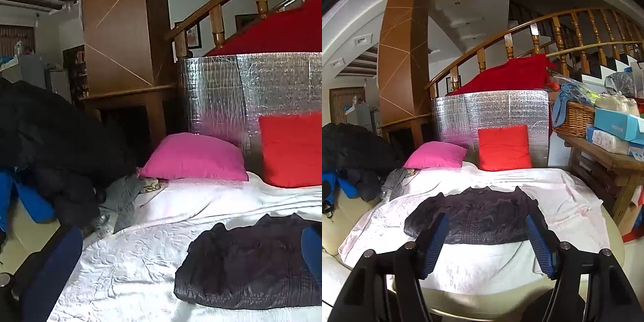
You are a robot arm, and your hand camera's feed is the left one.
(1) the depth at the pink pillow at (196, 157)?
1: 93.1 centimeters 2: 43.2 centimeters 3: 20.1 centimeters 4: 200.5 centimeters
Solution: 1
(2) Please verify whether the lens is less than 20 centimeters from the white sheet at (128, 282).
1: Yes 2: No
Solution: 2
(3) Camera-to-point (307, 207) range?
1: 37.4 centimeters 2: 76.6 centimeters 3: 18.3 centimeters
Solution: 2
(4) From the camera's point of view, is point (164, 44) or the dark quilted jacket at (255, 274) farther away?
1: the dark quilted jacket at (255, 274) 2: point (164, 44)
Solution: 2
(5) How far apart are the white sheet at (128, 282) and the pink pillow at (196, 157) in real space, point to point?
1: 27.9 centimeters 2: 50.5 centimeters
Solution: 2
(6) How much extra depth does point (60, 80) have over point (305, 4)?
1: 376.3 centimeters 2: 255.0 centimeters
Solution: 1
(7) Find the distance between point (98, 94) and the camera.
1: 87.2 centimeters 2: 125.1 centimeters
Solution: 2
